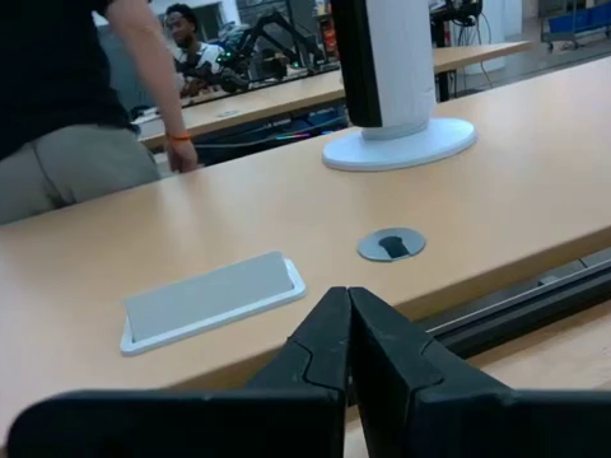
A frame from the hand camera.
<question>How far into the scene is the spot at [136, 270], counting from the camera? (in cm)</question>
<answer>Somewhere near 51.9 cm.</answer>
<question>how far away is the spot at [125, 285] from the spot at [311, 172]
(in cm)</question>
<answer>Somewhere around 37.4 cm.</answer>
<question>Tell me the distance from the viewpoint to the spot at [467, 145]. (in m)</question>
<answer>Its depth is about 0.687 m.</answer>
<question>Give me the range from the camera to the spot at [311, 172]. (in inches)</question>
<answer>Approximately 29.0 in.</answer>
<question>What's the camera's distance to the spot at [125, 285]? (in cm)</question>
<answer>Looks like 48.8 cm.</answer>
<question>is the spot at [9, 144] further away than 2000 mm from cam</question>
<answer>no</answer>
